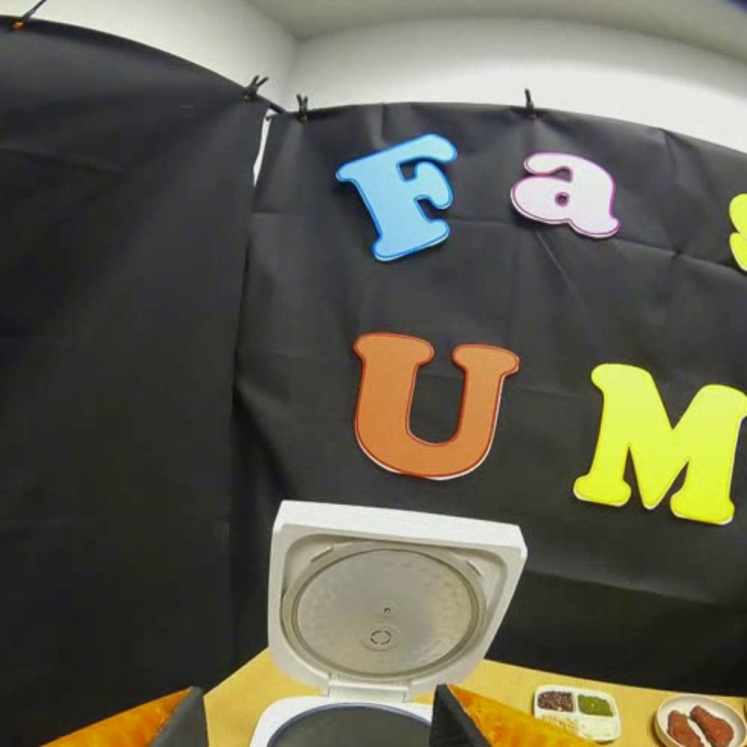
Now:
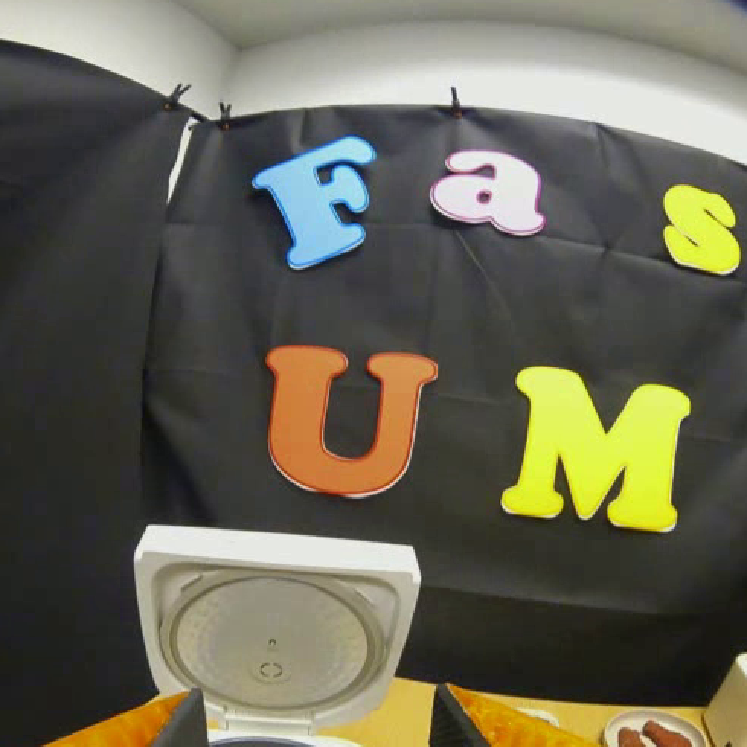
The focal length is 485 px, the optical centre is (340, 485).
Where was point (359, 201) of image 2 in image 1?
[442, 198]
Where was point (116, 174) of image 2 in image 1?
[201, 163]
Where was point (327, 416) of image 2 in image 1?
[412, 403]
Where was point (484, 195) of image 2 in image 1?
[561, 197]
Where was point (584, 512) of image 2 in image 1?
[649, 503]
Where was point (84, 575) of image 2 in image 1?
[169, 552]
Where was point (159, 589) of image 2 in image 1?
[291, 559]
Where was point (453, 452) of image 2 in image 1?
[530, 440]
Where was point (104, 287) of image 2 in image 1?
[195, 273]
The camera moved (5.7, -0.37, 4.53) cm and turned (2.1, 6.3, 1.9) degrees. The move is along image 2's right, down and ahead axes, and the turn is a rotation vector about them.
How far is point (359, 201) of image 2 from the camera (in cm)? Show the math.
In image 1: (442, 198)
Lens distortion: too large to triangulate
Depth by eye ≈ 79.9 cm
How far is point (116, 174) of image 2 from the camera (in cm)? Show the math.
In image 1: (201, 163)
Lens distortion: too large to triangulate
Depth by eye ≈ 71.0 cm
